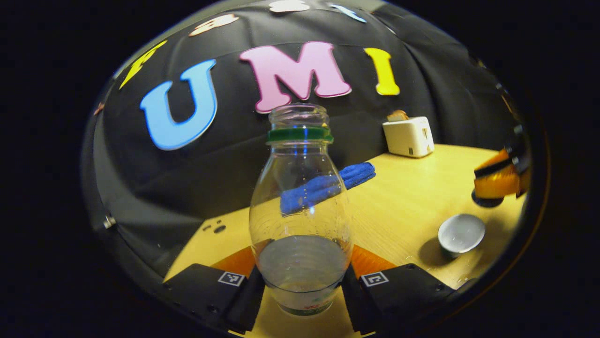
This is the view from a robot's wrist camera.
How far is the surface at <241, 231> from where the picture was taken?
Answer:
14.5 inches
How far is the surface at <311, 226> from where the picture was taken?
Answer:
2.9 inches
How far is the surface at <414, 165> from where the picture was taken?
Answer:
16.6 inches
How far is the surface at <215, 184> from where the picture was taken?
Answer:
17.8 inches
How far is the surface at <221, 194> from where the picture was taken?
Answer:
18.6 inches
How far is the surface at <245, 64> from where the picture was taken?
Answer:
13.8 inches
